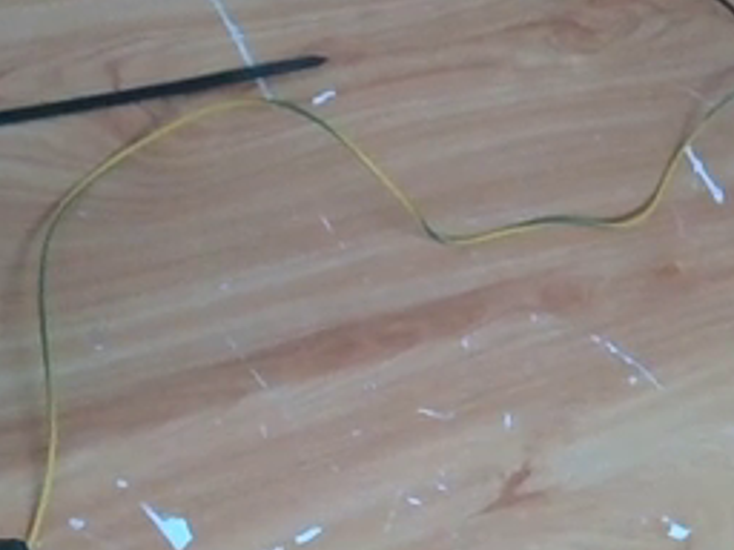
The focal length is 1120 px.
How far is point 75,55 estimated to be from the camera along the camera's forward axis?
0.370m

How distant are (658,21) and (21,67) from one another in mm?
252

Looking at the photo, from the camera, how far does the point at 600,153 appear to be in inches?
17.12

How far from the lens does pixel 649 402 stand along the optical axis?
40.4 centimetres

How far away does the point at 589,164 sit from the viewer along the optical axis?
430 millimetres

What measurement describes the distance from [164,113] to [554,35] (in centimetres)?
16.0

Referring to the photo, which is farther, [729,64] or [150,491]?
[729,64]

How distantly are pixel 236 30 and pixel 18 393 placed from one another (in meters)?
0.148

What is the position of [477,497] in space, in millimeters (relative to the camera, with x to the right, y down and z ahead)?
(37, 74, 366)

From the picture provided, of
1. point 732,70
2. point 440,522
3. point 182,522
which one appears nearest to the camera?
point 182,522

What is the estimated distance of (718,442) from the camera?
1.340ft

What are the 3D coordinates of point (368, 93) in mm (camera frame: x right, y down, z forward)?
(0, -63, 406)

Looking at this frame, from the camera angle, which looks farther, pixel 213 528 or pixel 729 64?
pixel 729 64

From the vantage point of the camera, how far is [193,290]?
35.6cm

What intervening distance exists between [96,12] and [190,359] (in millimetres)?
120

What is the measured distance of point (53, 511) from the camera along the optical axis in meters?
0.316

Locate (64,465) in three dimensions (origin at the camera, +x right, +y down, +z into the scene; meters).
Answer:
(-0.088, 0.056, 0.322)

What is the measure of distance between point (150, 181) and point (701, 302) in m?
0.209

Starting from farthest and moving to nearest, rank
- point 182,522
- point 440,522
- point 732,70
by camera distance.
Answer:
point 732,70 > point 440,522 > point 182,522

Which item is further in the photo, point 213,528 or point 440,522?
point 440,522

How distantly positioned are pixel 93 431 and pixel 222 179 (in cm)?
9.5

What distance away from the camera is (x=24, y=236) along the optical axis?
34.3 centimetres

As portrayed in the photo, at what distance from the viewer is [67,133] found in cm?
36.0
